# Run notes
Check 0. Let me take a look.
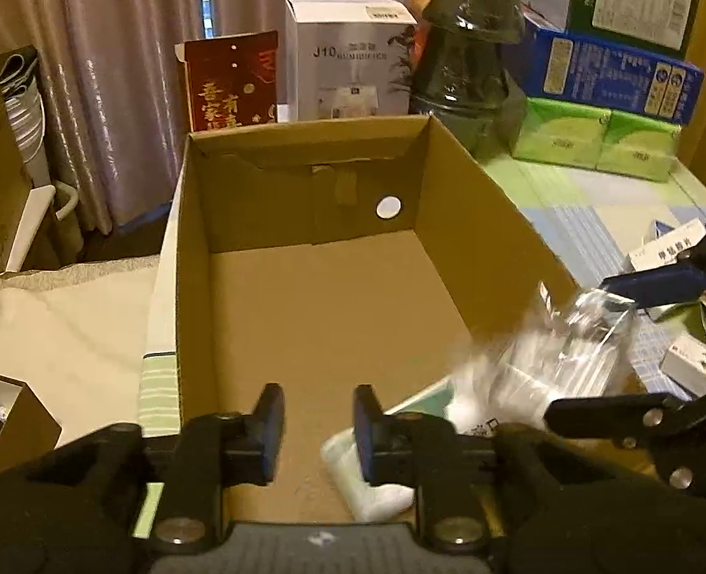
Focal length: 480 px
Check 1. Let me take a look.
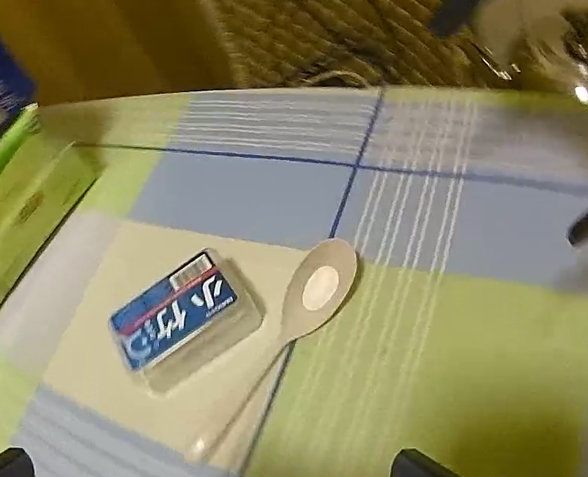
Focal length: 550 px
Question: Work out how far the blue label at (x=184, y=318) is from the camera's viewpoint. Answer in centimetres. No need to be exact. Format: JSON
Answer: {"result_cm": 31}

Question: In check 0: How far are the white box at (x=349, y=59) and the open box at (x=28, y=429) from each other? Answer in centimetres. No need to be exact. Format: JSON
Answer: {"result_cm": 60}

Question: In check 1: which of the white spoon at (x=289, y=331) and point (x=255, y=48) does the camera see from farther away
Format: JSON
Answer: {"result": "point (x=255, y=48)"}

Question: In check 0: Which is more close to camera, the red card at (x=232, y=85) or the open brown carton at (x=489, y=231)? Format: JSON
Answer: {"result": "open brown carton"}

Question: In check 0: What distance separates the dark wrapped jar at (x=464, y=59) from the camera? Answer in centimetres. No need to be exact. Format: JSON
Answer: {"result_cm": 49}

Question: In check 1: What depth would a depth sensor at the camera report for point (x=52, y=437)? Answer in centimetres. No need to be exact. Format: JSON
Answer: {"result_cm": 32}

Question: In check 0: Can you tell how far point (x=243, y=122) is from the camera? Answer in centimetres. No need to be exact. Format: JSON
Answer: {"result_cm": 51}

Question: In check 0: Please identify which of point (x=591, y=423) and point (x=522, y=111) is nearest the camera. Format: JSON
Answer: {"result": "point (x=591, y=423)"}

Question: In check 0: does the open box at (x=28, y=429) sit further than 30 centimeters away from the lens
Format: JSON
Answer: {"result": true}

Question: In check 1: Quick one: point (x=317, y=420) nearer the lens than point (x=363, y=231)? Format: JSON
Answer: {"result": true}

